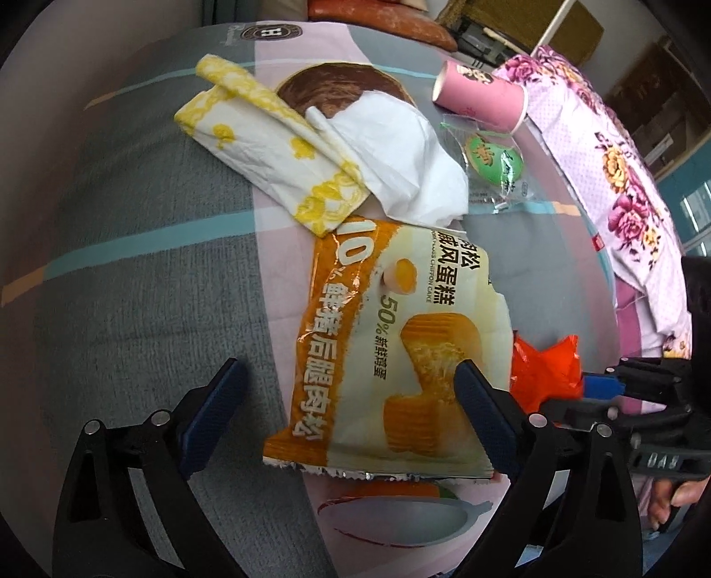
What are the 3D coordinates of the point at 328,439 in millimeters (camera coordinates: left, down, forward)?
(8, 61, 100)

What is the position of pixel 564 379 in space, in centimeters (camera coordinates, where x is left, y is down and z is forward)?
(-13.1, 5.5, 12.0)

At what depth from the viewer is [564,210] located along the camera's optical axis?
233mm

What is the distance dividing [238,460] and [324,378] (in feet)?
0.190

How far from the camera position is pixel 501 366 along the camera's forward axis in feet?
0.375

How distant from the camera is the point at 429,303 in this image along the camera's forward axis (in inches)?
4.74

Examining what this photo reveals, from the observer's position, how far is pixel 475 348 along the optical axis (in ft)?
0.382

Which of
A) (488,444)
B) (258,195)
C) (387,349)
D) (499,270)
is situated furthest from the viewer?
(499,270)

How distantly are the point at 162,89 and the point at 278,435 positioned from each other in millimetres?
293

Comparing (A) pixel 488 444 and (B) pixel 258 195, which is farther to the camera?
(B) pixel 258 195

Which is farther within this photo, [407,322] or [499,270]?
[499,270]

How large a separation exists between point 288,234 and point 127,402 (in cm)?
12.3

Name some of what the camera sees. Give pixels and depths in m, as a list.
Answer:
- brown round disc (337, 84): 0.160 m
- green snack (493, 159): 0.172 m
- crumpled white tissue (400, 155): 0.148 m
- pink paper cup (479, 95): 0.185 m
- yellow-patterned white paper napkin (275, 146): 0.120 m

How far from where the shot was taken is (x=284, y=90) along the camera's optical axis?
0.136 meters

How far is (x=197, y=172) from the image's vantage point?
0.140m

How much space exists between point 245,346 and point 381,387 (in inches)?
2.49

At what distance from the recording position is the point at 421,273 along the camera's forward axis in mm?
122

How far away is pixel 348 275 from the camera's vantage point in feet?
0.400
